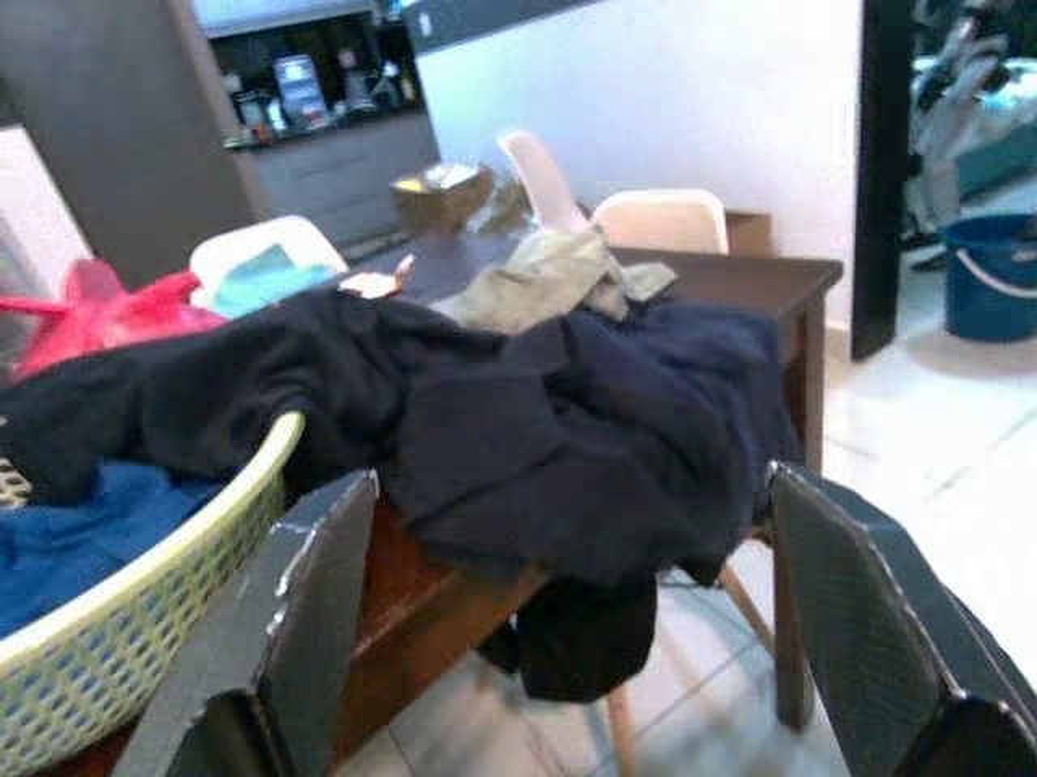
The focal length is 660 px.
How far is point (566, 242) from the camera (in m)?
0.604
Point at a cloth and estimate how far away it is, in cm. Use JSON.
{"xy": [556, 274], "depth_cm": 54.6}
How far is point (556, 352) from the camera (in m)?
0.454
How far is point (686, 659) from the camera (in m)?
1.072
